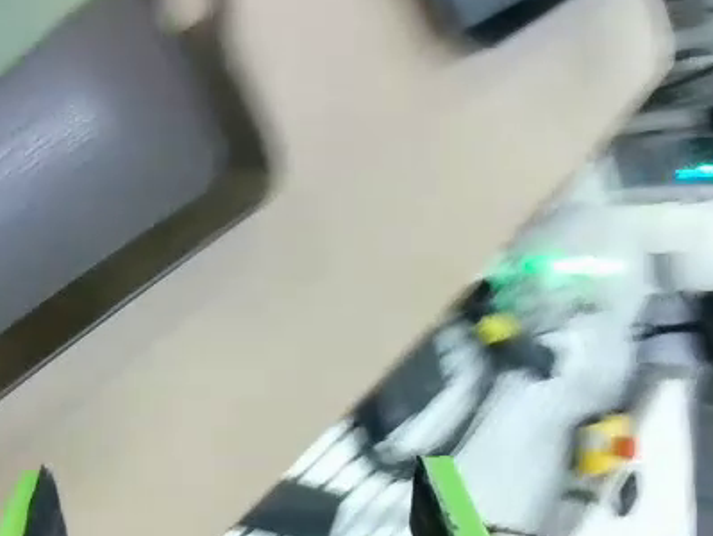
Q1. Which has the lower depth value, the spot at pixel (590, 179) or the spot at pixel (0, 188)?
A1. The spot at pixel (0, 188)

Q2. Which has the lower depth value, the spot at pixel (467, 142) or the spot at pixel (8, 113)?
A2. The spot at pixel (8, 113)

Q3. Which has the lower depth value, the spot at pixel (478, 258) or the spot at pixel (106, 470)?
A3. The spot at pixel (106, 470)

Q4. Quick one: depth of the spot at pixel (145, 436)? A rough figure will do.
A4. 32 cm

